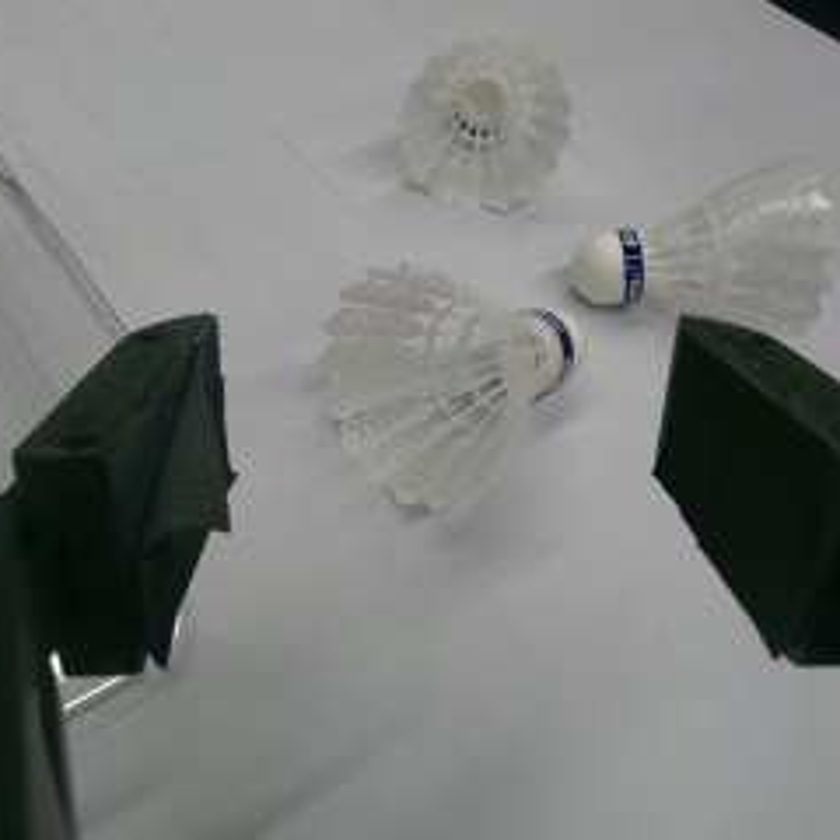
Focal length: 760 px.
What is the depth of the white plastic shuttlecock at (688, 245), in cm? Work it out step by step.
True size: about 7.6 cm
Opposite edges: (582, 245), (824, 245)
Apparent size = 824 - 582 = 242 px
Depth = focal length * true size / apparent size = 760 * 7.6 / 242 = 23.9 cm
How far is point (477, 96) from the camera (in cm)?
28.7
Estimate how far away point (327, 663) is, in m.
0.174
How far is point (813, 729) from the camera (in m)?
0.186
